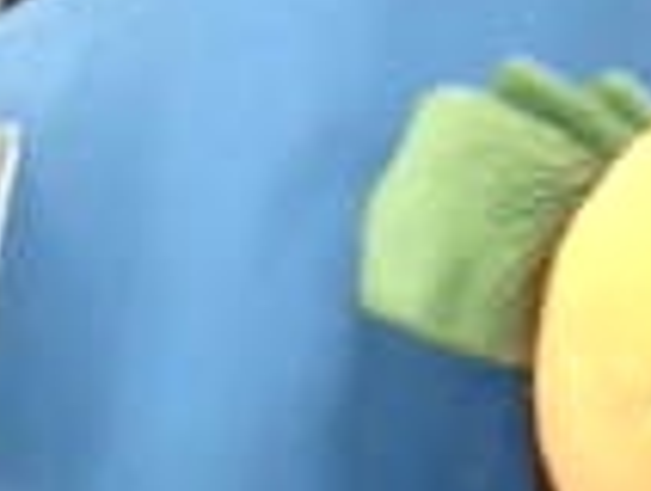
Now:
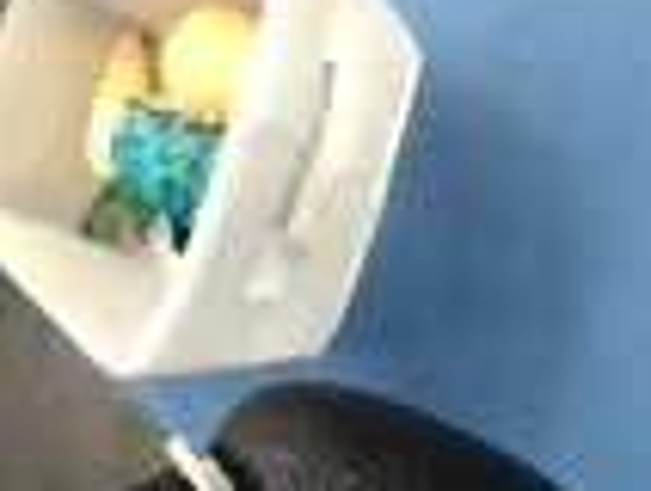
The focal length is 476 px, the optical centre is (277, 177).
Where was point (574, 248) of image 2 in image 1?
[101, 399]
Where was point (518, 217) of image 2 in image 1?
[63, 347]
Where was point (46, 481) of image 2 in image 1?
out of view
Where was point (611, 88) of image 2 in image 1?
[150, 158]
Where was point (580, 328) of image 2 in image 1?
out of view
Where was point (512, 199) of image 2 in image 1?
[60, 322]
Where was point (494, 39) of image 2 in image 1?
[73, 108]
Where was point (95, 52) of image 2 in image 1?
out of view
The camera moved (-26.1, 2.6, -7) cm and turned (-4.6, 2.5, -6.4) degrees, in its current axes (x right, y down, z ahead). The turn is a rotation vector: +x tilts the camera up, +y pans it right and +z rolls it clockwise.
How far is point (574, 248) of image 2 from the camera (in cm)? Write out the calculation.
Same point in image 1: (101, 399)
Lens distortion: too large to triangulate
Depth ≈ 24.8 cm
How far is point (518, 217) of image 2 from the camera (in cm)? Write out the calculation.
Same point in image 1: (63, 347)
Lens distortion: too large to triangulate
Depth ≈ 27.0 cm
